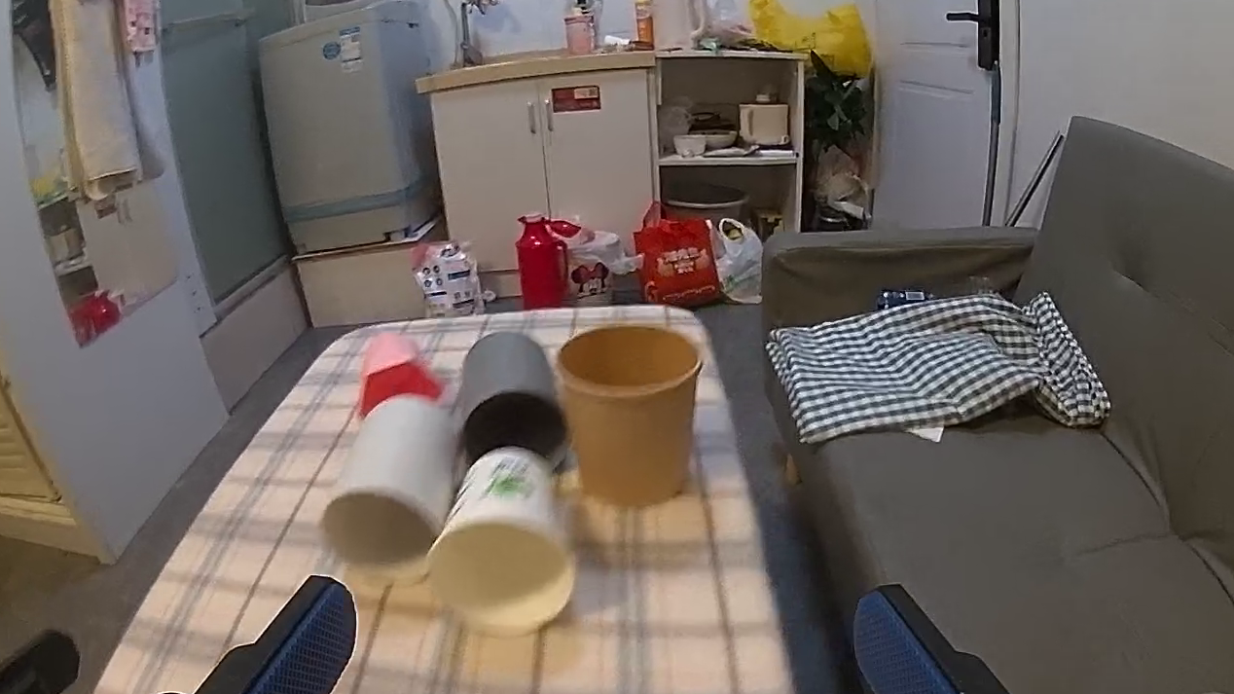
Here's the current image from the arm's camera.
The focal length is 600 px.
With the checked cloth located at (x=946, y=360) as the reference, the dark grey cup located at (x=508, y=404) lies to the left in the picture.
In the frame, the checked cloth located at (x=946, y=360) relative to the brown paper cup located at (x=610, y=365) is on the right.
In distance from the camera, the checked cloth located at (x=946, y=360) compared with the dark grey cup located at (x=508, y=404) is farther.
the depth move for the brown paper cup located at (x=610, y=365) to reach the checked cloth located at (x=946, y=360), relative to the camera, is farther
